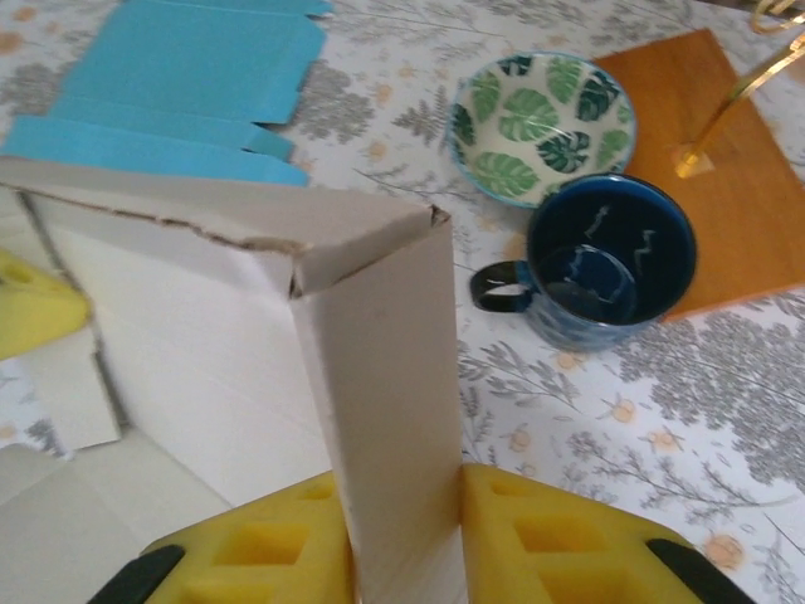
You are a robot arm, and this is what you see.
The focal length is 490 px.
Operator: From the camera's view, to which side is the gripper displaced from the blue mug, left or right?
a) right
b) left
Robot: b) left
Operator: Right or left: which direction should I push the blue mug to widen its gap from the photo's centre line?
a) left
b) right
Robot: b) right
